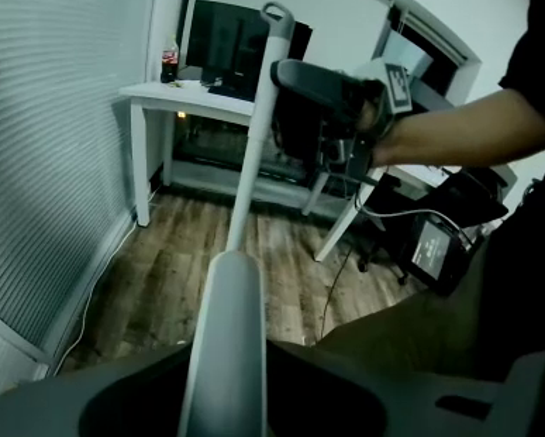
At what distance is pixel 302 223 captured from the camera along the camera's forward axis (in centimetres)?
167.2

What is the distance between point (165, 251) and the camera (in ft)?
3.247

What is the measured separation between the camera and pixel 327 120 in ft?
0.766

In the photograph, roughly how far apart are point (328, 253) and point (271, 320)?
74.0 centimetres

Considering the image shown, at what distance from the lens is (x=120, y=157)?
840 millimetres

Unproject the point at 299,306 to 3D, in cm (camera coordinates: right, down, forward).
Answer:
(14.8, 44.7, 104.2)

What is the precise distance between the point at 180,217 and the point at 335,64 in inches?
57.09

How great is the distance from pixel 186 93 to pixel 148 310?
0.926 m

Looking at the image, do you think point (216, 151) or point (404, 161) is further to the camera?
point (216, 151)

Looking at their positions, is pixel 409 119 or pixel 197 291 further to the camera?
pixel 197 291

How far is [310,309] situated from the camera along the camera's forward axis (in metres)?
1.055

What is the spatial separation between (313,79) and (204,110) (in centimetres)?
71.2

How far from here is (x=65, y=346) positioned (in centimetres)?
44.8

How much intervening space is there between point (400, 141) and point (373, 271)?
1521mm

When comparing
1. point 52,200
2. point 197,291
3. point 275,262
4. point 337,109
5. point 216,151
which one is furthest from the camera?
point 216,151

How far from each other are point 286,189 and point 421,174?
94.6 cm

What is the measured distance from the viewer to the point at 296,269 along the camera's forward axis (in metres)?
1.244

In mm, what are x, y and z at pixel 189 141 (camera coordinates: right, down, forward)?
(-763, -750, 1877)

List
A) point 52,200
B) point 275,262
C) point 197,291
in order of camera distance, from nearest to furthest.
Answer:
point 52,200, point 197,291, point 275,262

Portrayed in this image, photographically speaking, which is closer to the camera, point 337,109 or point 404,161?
point 337,109

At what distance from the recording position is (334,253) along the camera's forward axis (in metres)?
1.520

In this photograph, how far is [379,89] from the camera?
8.34 inches

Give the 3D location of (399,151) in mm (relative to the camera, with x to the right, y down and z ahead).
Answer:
(152, -81, 242)
